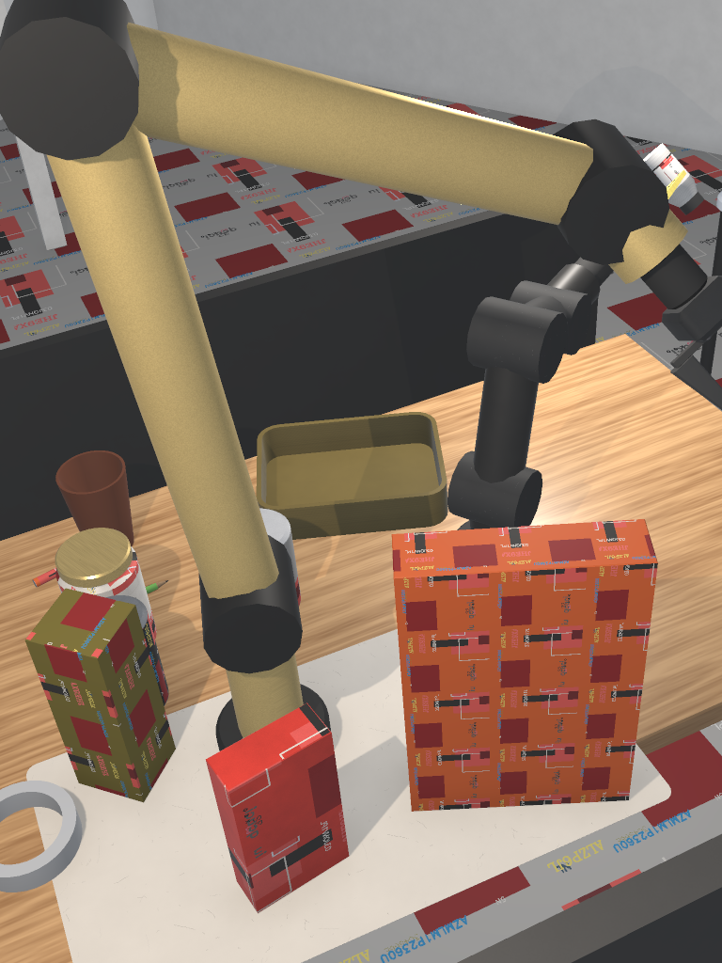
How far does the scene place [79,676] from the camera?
98.6 centimetres

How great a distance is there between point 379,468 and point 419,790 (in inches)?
19.59

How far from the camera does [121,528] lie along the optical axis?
1.331 meters

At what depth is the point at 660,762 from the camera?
186.9 cm

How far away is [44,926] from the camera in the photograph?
0.996 metres

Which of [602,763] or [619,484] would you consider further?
[619,484]

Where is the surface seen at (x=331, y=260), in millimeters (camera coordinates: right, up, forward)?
(-38, 280, 1475)

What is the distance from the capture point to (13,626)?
127.8 centimetres

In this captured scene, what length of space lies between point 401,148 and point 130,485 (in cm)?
84.5

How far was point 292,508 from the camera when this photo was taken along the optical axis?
52.11 inches

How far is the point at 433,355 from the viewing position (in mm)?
1627

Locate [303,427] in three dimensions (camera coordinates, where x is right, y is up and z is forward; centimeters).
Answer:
(-7.2, 6.7, 144.7)

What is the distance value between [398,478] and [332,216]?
2.153m

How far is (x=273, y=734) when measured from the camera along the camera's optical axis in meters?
0.919

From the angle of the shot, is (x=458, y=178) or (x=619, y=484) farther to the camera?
(x=619, y=484)

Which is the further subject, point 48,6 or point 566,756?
point 566,756

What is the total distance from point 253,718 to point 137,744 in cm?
10.7
